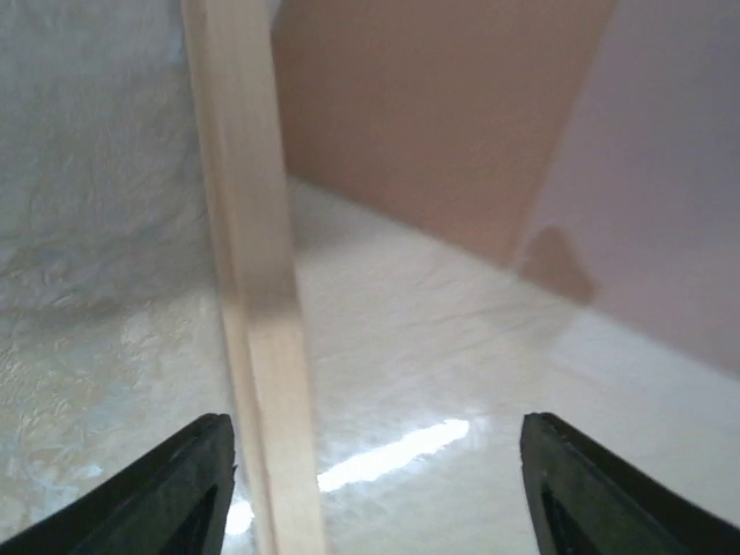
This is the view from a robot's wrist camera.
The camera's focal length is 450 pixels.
What's the range from the camera to the spot at 474,323 (inches)? A rough figure will do. Just the number.
=> 7
What's the distance to the spot at 345,58 from the camera position (inches)? A rough figure will do. Just the number.
=> 6
Guess how far the spot at 348,161 is from the lens. I need it in inches. A rough figure will do. Just the number.
=> 6
Let me know the depth of the spot at 186,74. I need it in inches. A rough figure will do. Just the number.
=> 5
Checking: how far is the spot at 79,38 from my camera right now (inches)? A rough figure will do. Just the number.
=> 5
Check which of the spot at 155,121 and the spot at 374,474 is farther from the camera.
=> spot at 374,474
What is the true 3D distance from the spot at 348,161 to the spot at 474,323 (inches)? A rough figure will do. Just the number.
=> 3
